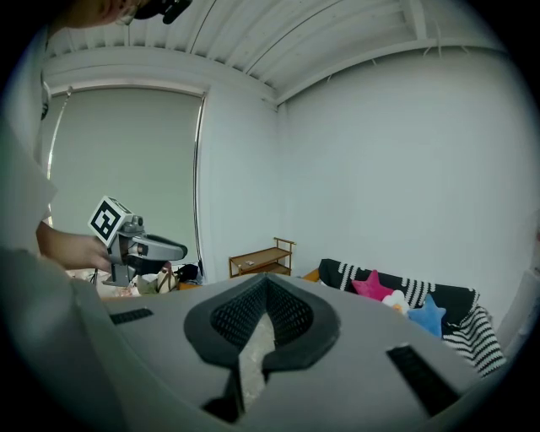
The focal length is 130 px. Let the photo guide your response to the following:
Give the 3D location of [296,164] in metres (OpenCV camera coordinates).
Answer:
(0.343, -0.607, 1.554)

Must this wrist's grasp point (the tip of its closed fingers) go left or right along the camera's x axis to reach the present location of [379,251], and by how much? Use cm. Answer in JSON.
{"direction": "right", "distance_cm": 94.3}

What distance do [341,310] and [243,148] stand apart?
1.564 metres

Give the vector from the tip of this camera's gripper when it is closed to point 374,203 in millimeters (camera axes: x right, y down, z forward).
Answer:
(896, -130, 809)

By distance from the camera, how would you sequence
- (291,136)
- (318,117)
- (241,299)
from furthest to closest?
(291,136), (318,117), (241,299)

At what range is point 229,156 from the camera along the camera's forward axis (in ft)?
4.194

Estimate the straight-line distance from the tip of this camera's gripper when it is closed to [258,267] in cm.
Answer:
115.0

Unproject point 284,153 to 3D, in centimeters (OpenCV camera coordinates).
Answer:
(20.6, -79.4, 163.8)

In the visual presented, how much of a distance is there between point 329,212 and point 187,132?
1.753 m

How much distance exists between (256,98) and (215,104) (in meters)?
0.638

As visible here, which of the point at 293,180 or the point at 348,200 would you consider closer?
the point at 348,200

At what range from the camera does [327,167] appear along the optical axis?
4.066 feet

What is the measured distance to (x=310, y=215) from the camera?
1424 mm

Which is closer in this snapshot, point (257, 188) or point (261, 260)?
point (261, 260)

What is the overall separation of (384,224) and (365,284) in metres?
0.508

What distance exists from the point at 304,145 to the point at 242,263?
1512mm

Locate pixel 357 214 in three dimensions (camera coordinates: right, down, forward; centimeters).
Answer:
(79.6, 1.7, 103.4)

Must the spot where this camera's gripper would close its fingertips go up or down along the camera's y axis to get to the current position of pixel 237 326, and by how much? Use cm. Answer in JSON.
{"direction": "down", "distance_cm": 1.8}

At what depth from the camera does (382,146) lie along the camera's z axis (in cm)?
81.0

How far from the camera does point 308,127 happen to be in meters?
1.377

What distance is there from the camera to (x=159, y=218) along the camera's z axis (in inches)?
41.26

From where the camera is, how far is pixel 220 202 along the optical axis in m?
1.244

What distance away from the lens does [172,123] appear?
1027 millimetres

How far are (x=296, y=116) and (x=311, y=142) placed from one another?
0.515 meters

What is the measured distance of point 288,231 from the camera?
167.3 cm

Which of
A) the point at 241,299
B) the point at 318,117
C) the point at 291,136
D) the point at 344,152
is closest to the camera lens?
the point at 241,299

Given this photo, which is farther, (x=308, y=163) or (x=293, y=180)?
(x=293, y=180)
